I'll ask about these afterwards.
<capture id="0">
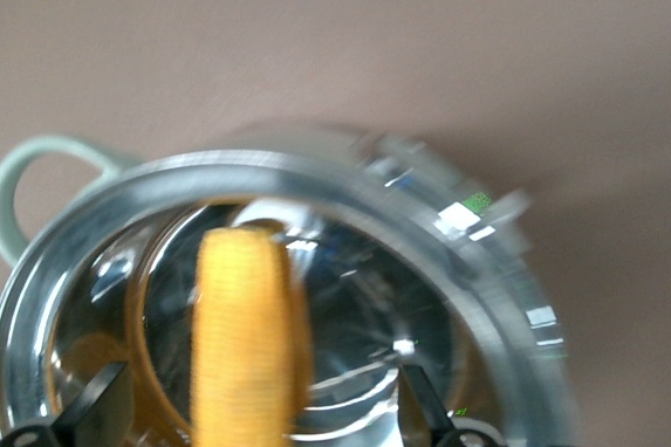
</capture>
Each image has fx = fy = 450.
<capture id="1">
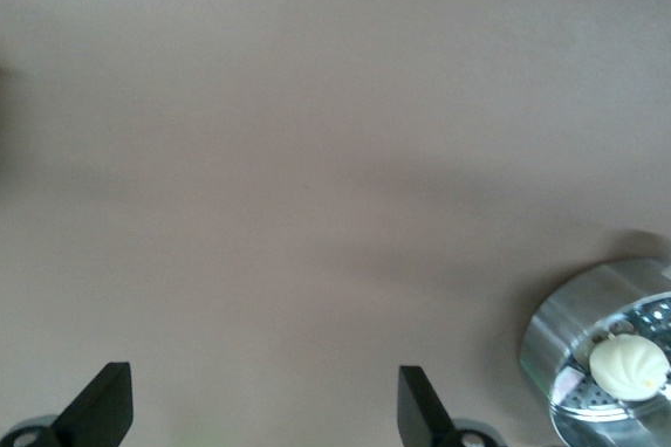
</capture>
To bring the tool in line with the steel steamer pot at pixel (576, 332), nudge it right.
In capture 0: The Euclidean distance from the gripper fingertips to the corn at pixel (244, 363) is 1cm.
